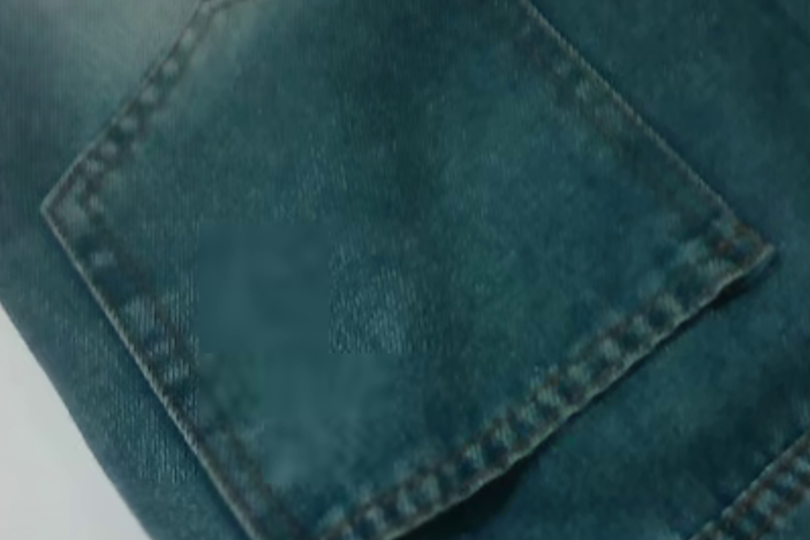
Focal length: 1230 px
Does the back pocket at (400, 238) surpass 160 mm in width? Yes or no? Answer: no
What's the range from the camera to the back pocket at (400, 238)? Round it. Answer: 10 in, roughly.
